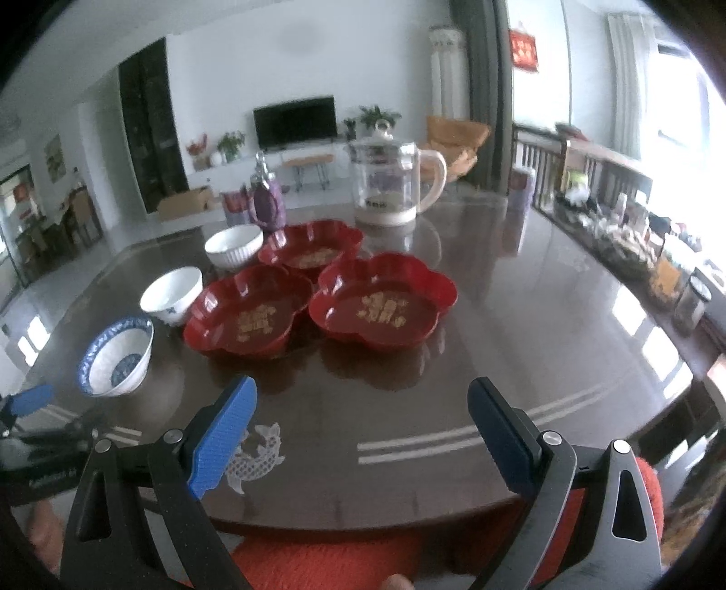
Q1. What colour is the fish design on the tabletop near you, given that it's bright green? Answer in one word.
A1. White

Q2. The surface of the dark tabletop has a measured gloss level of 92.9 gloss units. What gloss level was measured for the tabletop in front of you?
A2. The tabletop's measured gloss level is 92.9 gloss units.

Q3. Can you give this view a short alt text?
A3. A glossy dark table in a bright living room holds red flower-shaped dishes, small bowls and a clear pitcher.

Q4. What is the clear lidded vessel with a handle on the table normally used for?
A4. Holding and pouring drinks

Q5. From this vantage point, how far off is the purple bottle located at <268, 202>?
A5. About 56.3 cm

Q6. At what distance from the camera does the spot at <282, 403> appear?
A6. About 27.2 cm

Q7. Estimate, in the real 3D scene, the distance from the purple bottle located at <268, 202> to the red plates located at <250, 313>.
A7. About 29.8 cm

